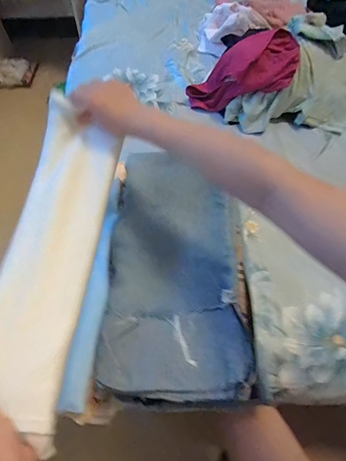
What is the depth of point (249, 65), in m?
0.782
